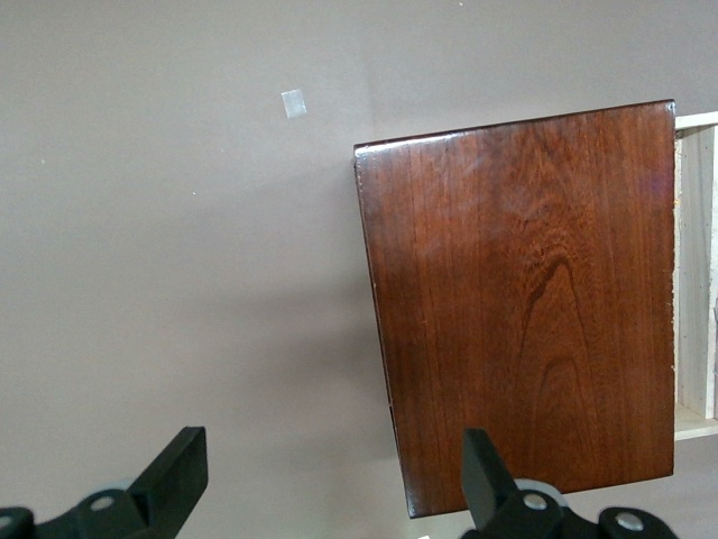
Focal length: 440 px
What depth would a depth sensor at the camera report for the box?
The depth is 366 mm.
Before I do anything, I need to know how wide the box is.
Looks like 257 mm.
